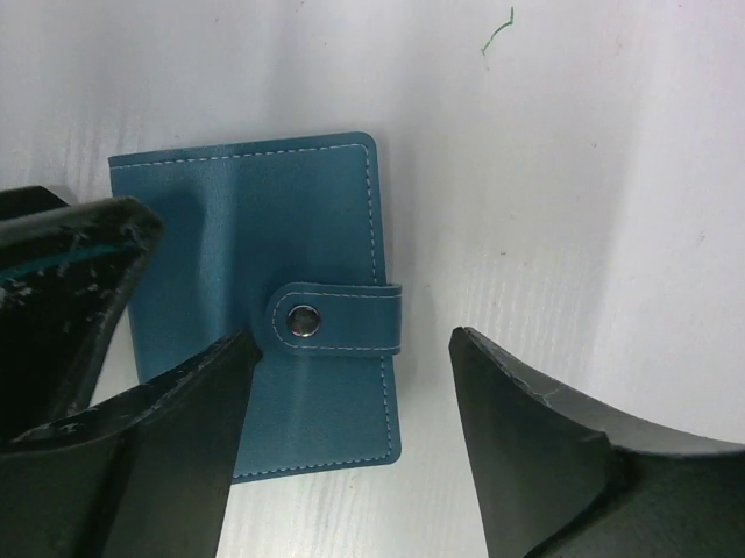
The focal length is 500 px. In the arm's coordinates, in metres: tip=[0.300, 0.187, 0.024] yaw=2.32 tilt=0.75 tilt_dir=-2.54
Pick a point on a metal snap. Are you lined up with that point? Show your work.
Metal snap: at (303, 316)
Where the gripper would land if lowered straight down: (348, 337)
Offset right in the picture: about -0.013 m
Offset up in the picture: about 0.007 m
Picture right, in the arm's axes = (cos(yaw), sin(yaw)) = (cos(2.32), sin(2.32)) = (-0.681, 0.732)
Picture up, in the arm's axes = (-sin(yaw), cos(yaw)) = (-0.732, -0.681)
Move = offset right * picture right + offset up * picture up = -0.013 * (-0.681, 0.732) + 0.007 * (-0.732, -0.681) = (0.004, -0.014) m
Target = tip + move = (0.300, 0.187) + (0.004, -0.014) = (0.304, 0.173) m
Distance to move = sqrt(0.004^2 + (-0.014)^2) = 0.015 m
Lined up (within 0.02 m)? 0.015 < 0.02, so yes
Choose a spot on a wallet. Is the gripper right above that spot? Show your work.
Wallet: at (268, 267)
Where the gripper would land if lowered straight down: (348, 337)
Offset right in the picture: about -0.023 m
Offset up in the picture: about 0.021 m
Picture right, in the arm's axes = (cos(yaw), sin(yaw)) = (cos(2.32), sin(2.32)) = (-0.681, 0.732)
Picture up, in the arm's axes = (-sin(yaw), cos(yaw)) = (-0.732, -0.681)
Move = offset right * picture right + offset up * picture up = -0.023 * (-0.681, 0.732) + 0.021 * (-0.732, -0.681) = (0.000, -0.031) m
Target = tip + move = (0.300, 0.187) + (0.000, -0.031) = (0.300, 0.156) m
Distance to move = sqrt(0.000^2 + (-0.031)^2) = 0.031 m
Lined up (within 0.02 m)? 0.031 >= 0.02, so no
